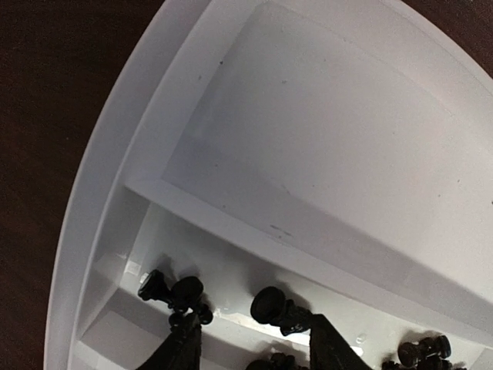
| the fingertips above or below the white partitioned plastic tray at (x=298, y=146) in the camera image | below |
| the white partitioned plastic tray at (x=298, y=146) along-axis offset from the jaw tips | 4.5 cm |
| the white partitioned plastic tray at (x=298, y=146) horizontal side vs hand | right |
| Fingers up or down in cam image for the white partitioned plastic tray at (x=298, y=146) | up |
